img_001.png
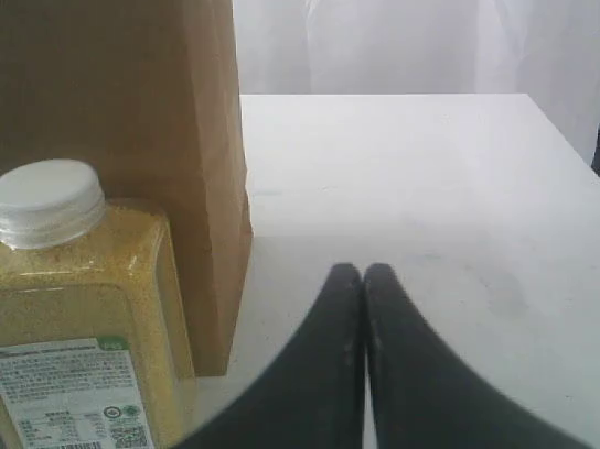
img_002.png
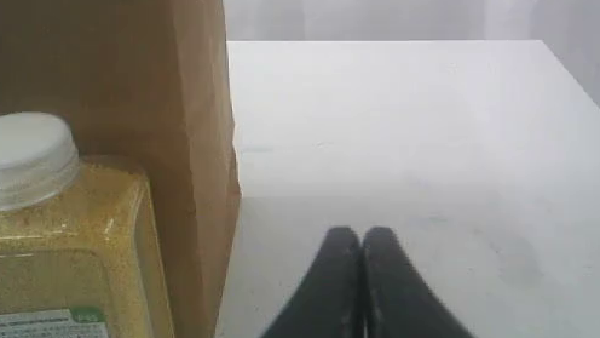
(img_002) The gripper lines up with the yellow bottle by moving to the left.
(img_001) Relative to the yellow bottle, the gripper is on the right.
